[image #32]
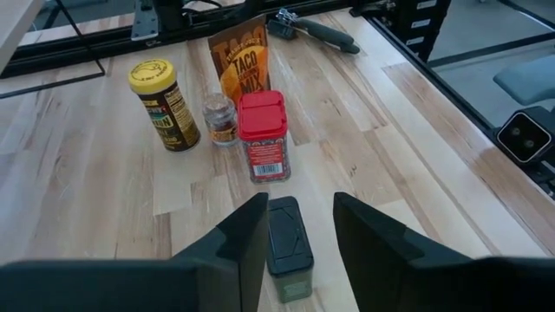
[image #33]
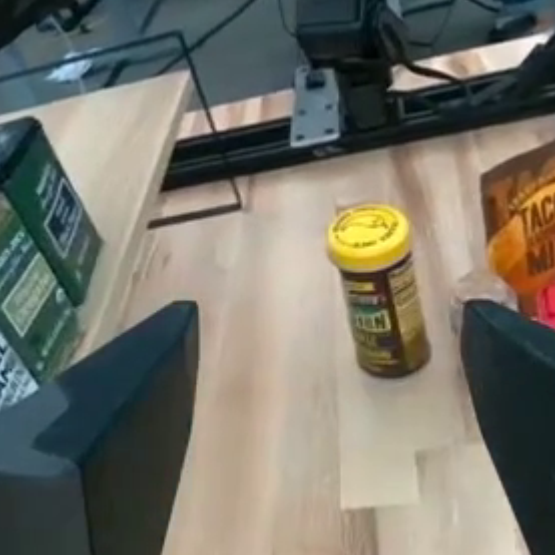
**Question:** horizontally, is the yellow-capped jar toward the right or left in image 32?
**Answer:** left

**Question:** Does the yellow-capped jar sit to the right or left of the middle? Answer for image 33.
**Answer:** right

